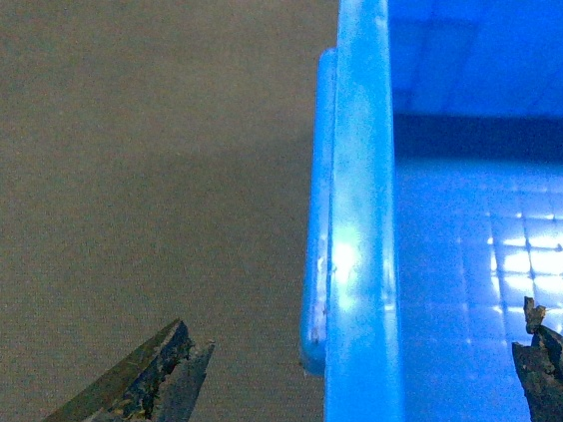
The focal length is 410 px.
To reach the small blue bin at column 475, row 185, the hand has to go right.
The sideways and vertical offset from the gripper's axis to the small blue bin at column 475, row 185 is 10 centimetres right and 4 centimetres down.
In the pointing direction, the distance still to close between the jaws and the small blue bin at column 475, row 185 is 20 centimetres.
